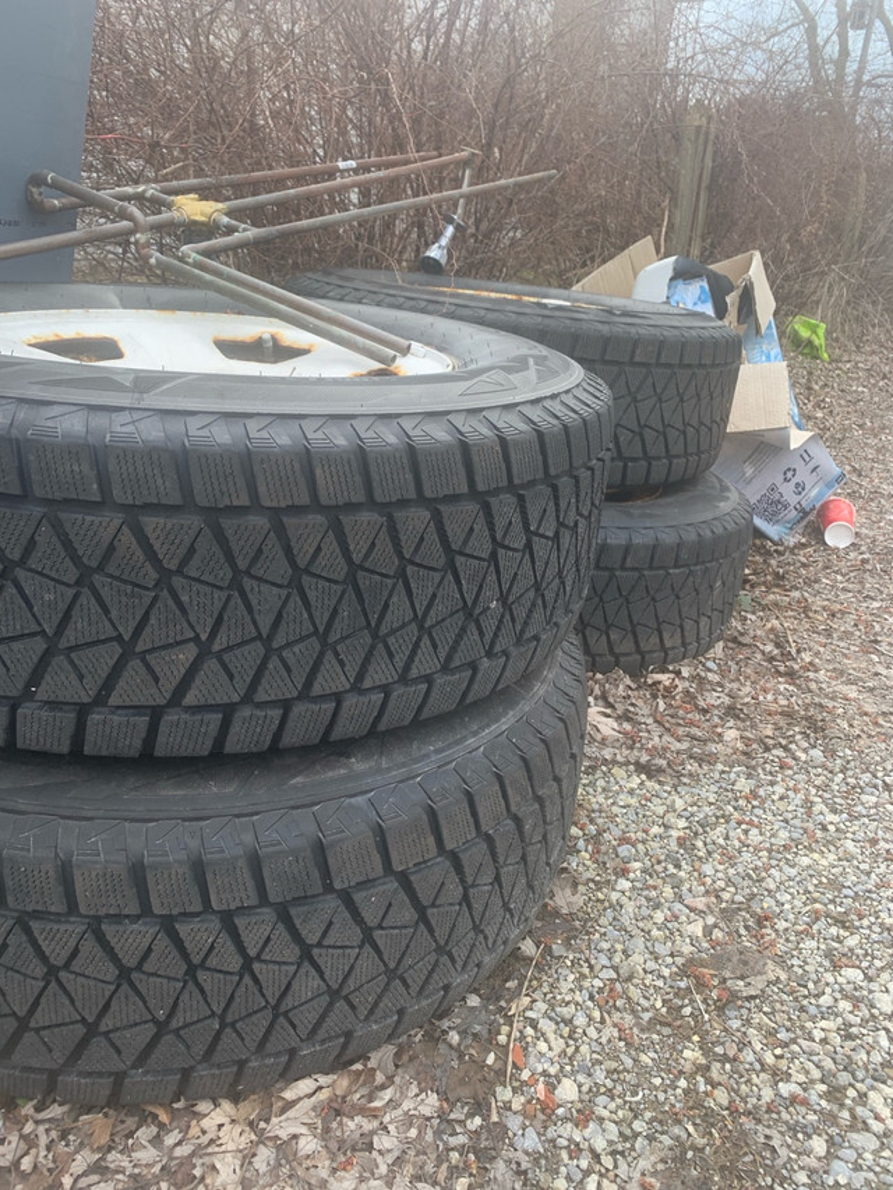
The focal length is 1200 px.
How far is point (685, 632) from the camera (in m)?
1.882
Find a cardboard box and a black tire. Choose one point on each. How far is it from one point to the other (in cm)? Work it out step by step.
Cardboard box: pixel (758, 398), depth ≈ 229.2 cm
Black tire: pixel (602, 341), depth ≈ 176.0 cm
Offset in the image plane ≈ 36.7 cm
Depth offset = 229.2 - 176.0 = 53.2 cm
Total distance = √(offset in the image plane² + depth offset²) = √(36.7² + 53.2²) = 64.6 cm
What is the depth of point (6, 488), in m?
1.059
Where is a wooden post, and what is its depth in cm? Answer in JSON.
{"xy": [692, 183], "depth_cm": 338.4}
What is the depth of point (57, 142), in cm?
176.1
